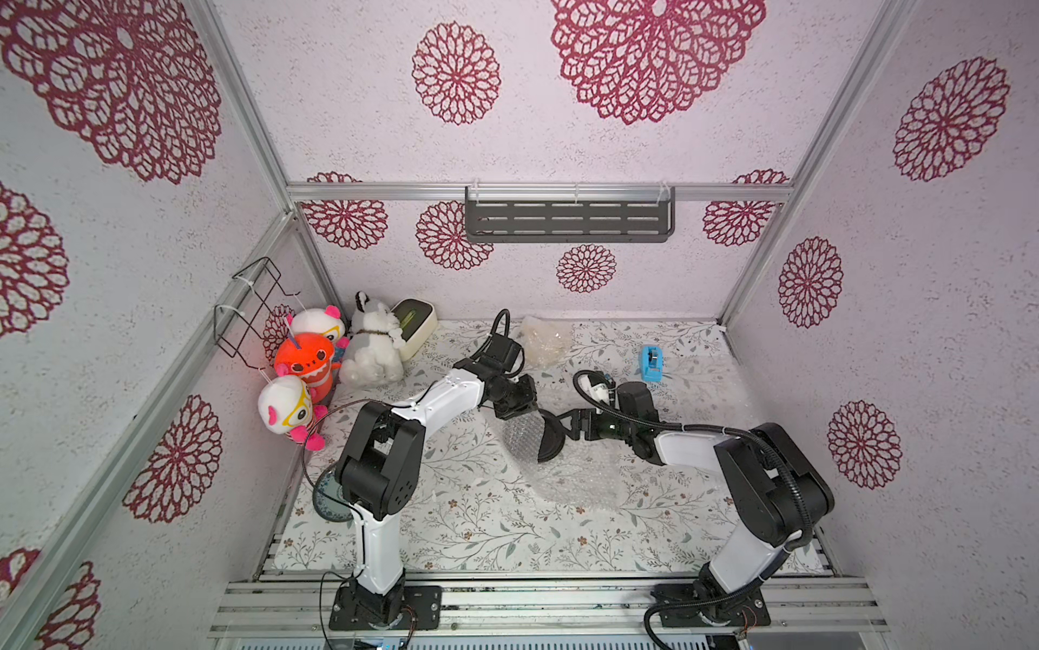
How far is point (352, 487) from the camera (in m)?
0.526
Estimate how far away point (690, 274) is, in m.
1.165
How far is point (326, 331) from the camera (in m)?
0.973
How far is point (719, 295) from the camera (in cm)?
121.5
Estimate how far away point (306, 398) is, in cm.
85.2
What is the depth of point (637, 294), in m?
1.223
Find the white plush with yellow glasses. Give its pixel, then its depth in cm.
(285, 402), 81.9 cm
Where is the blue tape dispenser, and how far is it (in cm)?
(652, 358), 110.5 cm
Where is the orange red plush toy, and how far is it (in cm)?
(307, 357), 90.7 cm
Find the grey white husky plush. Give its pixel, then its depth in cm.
(373, 357), 100.3 cm
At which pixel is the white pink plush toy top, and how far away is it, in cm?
(328, 321), 96.0 cm
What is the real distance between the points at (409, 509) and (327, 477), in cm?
20.8
